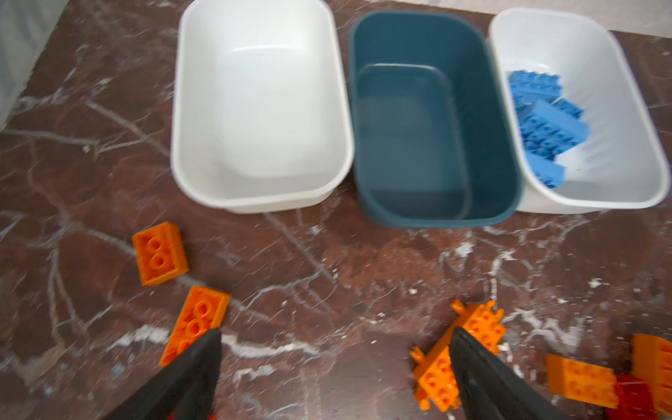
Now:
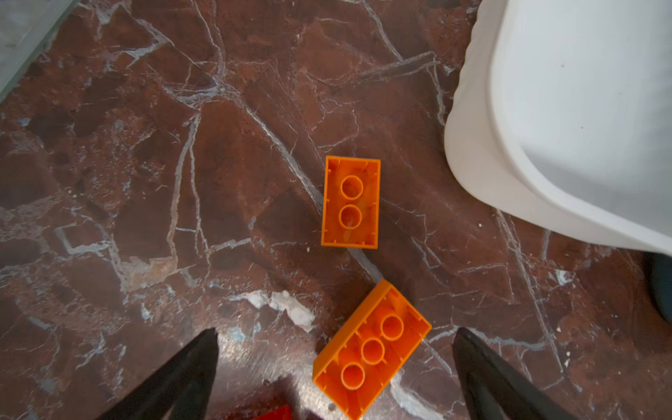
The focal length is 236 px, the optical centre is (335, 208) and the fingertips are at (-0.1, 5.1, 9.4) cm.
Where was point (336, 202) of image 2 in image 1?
[147, 256]
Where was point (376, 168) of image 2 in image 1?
[165, 227]
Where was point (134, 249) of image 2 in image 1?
[30, 352]
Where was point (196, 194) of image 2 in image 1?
[67, 296]
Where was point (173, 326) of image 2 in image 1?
[71, 388]
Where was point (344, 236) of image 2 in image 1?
[158, 272]
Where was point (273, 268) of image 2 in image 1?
[132, 315]
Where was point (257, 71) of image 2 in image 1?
[89, 206]
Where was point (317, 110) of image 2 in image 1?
[134, 210]
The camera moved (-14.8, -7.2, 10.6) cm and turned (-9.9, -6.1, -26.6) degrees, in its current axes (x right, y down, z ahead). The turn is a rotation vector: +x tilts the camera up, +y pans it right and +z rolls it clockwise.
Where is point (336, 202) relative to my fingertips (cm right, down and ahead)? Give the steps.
Same point in image 1: (147, 256)
Lens distortion: small
Corrected for the turn = (147, 256) rotated by (9.9, 6.1, 26.6) degrees = (190, 136)
Parallax in x = 190 − 336 = -146 px
Pixels from centre = 190 − 335 = -145 px
Depth = (focal length × move right − pixels from centre × move ahead) ÷ parallax = (236 × (-14.8) − (-145) × 10.6) ÷ (-146) = (-3492.8 − (-1537)) ÷ (-146) = -1955.8 ÷ (-146) = 13.4 cm
Right of the camera = (x − centre x) × depth ÷ focal length = (336 − 335) × 13.4 ÷ 236 = 0.1 cm
Down from the camera = (y − centre y) × depth ÷ focal length = (202 − 208) × 13.4 ÷ 236 = -0.3 cm
From the fingertips = (right, down, depth) − fingertips = (0.1, -0.3, 13.4) − (-0.1, 5.1, 9.4) = (0.2, -5.4, 4.0) cm
Is that point where the fingertips would close? no
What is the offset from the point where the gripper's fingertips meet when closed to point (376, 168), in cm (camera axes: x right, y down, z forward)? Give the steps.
Same point in image 1: (165, 227)
Lens distortion: small
Corrected for the turn = (165, 227) rotated by (9.9, 6.1, 26.6) degrees = (214, 118)
Parallax in x = 214 − 376 = -162 px
Pixels from centre = 214 − 335 = -121 px
Depth = (focal length × move right − pixels from centre × move ahead) ÷ parallax = (236 × (-14.8) − (-121) × 10.6) ÷ (-162) = (-3492.8 − (-1282.6)) ÷ (-162) = -2210.2 ÷ (-162) = 13.6 cm
Right of the camera = (x − centre x) × depth ÷ focal length = (376 − 335) × 13.6 ÷ 236 = 2.4 cm
Down from the camera = (y − centre y) × depth ÷ focal length = (168 − 208) × 13.6 ÷ 236 = -2.3 cm
From the fingertips = (right, down, depth) − fingertips = (2.4, -2.3, 13.6) − (-0.1, 5.1, 9.4) = (2.5, -7.4, 4.2) cm
Is that point where the fingertips would close? no
